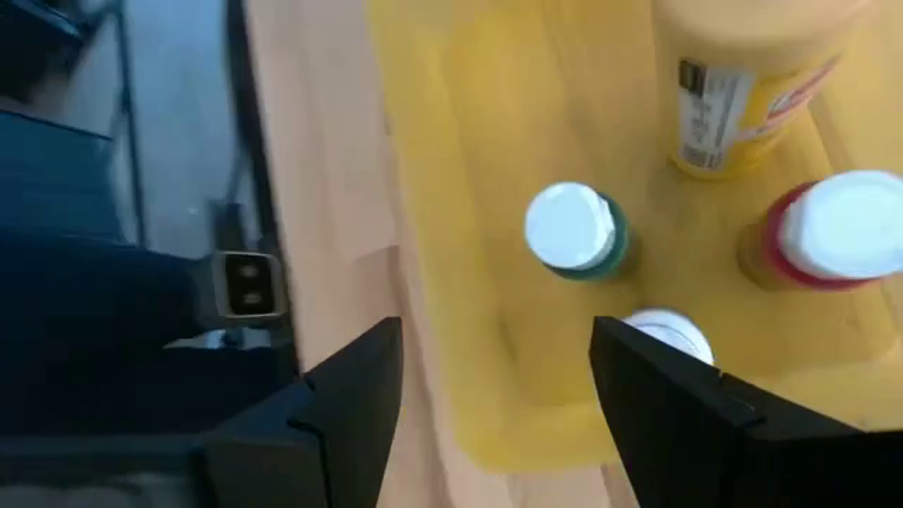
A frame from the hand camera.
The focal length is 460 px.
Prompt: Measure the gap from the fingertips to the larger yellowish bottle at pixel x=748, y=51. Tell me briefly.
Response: About 84 millimeters.

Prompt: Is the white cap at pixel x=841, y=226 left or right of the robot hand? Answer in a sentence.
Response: I'm going with right.

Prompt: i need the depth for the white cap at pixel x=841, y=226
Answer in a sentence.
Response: It's roughly 115 millimeters from the lens.

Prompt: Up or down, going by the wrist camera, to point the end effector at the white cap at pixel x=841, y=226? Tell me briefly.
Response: Should be up.

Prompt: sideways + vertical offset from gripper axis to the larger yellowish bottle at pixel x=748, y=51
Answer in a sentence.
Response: Go 53 millimeters right and 63 millimeters up.

